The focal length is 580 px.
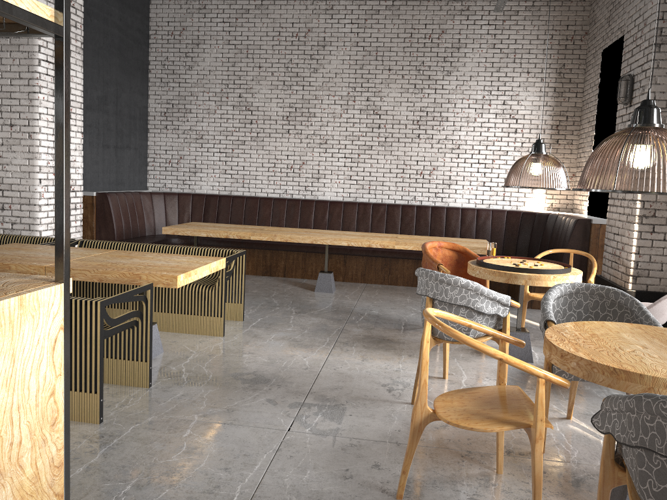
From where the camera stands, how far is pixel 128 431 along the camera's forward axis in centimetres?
326

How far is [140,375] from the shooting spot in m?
3.92

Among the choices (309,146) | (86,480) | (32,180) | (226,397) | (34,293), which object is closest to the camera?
(34,293)

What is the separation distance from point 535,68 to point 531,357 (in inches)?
209

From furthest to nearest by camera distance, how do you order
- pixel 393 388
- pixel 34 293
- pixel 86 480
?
pixel 393 388 > pixel 86 480 > pixel 34 293

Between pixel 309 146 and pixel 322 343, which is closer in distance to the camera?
pixel 322 343

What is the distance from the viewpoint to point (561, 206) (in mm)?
8728

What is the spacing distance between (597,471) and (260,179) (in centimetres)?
718

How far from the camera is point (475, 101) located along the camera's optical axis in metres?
8.78

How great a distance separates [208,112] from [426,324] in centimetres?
762

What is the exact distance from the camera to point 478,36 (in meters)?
8.68

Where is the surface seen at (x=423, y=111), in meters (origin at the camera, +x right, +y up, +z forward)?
(1.39, 1.96, 8.89)

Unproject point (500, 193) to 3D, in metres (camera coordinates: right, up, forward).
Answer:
(2.56, 0.68, 8.84)

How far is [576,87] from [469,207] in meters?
2.36

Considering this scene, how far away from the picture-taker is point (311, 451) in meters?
3.13

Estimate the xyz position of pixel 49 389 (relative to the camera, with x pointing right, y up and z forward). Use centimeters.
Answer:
(-104, -55, 211)

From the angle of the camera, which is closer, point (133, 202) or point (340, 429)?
point (340, 429)

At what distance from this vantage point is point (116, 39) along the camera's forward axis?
8.46 m

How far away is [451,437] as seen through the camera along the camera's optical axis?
3381 millimetres

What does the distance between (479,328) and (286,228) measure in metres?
5.39

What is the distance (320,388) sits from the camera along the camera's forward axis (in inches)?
160

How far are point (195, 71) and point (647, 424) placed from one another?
888 cm
